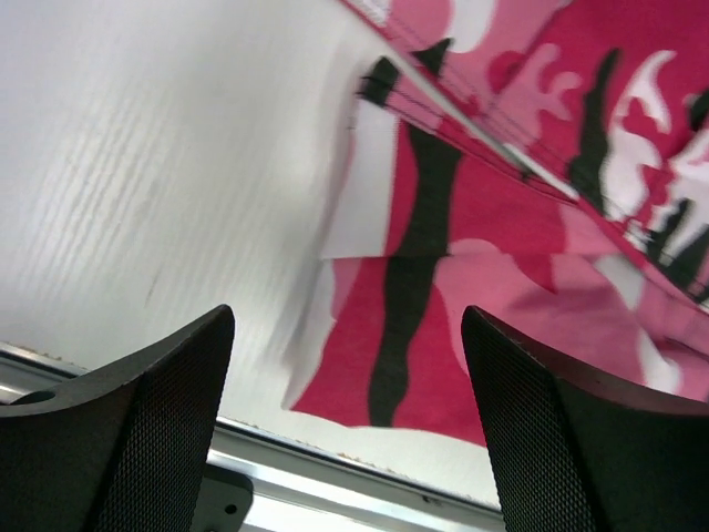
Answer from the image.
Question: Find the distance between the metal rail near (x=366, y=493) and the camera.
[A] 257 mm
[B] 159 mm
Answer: [A] 257 mm

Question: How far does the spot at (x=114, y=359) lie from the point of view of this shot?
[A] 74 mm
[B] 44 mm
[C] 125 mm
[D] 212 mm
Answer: [D] 212 mm

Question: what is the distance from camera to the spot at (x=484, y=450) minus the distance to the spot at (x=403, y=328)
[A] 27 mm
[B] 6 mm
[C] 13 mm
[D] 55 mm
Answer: [D] 55 mm

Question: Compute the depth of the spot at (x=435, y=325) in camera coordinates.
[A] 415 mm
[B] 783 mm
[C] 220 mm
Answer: [C] 220 mm

